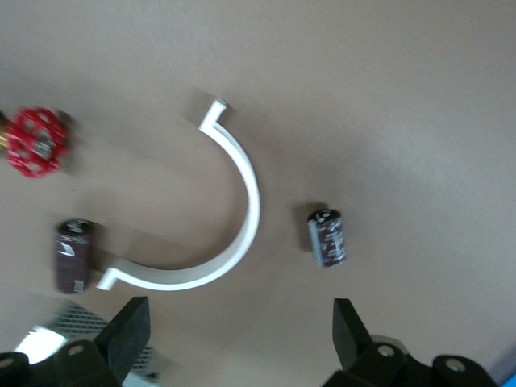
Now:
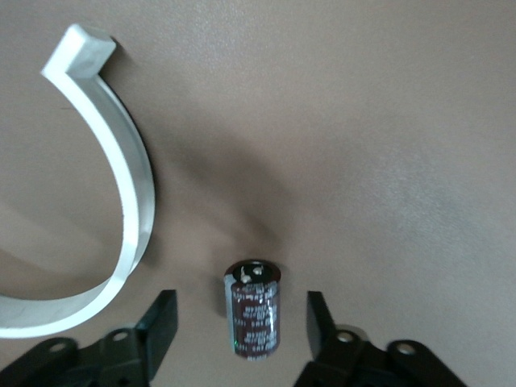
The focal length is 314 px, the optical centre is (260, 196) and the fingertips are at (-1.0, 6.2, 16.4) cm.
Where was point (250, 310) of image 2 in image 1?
[328, 236]
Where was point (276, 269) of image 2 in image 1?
[336, 211]
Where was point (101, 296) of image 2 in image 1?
[239, 252]
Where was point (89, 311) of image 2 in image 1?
[231, 263]
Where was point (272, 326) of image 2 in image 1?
[342, 243]
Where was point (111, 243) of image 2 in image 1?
[233, 220]
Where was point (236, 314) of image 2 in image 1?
[320, 241]
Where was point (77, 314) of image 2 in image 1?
[224, 266]
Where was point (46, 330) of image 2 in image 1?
[205, 280]
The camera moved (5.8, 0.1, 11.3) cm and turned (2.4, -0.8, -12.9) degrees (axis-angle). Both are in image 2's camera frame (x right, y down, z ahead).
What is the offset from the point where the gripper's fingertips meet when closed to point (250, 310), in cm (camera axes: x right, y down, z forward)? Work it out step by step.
In image 1: (328, 236)
Lens distortion: small
Without the rotation = (328, 236) rotated by (-2.4, 0.8, 12.9) degrees = (321, 264)
Disparity in x = 321 - 250 = 71 px
Pixels from centre = 321 - 260 = 61 px
Depth = (focal length * move right - pixels from centre * move ahead) / disparity = (314 * 5.8 - 61 * 11.3) / 71 = (1821.2 - 689.3) / 71 = 1131.9 / 71 = 15.9 cm
Right of the camera = (x - centre x) * depth / focal length = (250 - 260) * 15.9 / 314 = -0.5 cm
Down from the camera = (y - centre y) * depth / focal length = (310 - 196) * 15.9 / 314 = 5.8 cm
Offset = (right, down, depth) - fingertips = (-0.5, 5.8, 15.9) - (-1.0, 6.2, 16.4) = (0.5, -0.4, -0.5) cm
Would the fingertips close on that exact spot? yes
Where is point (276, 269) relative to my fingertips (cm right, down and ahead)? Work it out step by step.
In image 1: (336, 211)
Lens distortion: small
Without the rotation = (336, 211) rotated by (-2.4, 0.8, 12.9) degrees = (334, 241)
Disparity in x = 334 - 276 = 58 px
Pixels from centre = 334 - 260 = 74 px
Depth = (focal length * move right - pixels from centre * move ahead) / disparity = (314 * 5.8 - 74 * 11.3) / 58 = (1821.2 - 836.2) / 58 = 985 / 58 = 17.0 cm
Right of the camera = (x - centre x) * depth / focal length = (276 - 260) * 17.0 / 314 = 0.9 cm
Down from the camera = (y - centre y) * depth / focal length = (269 - 196) * 17.0 / 314 = 4.0 cm
Offset = (right, down, depth) - fingertips = (0.9, 4.0, 17.0) - (-1.0, 6.2, 16.4) = (1.9, -2.2, 0.6) cm
Would the fingertips close on that exact spot? no
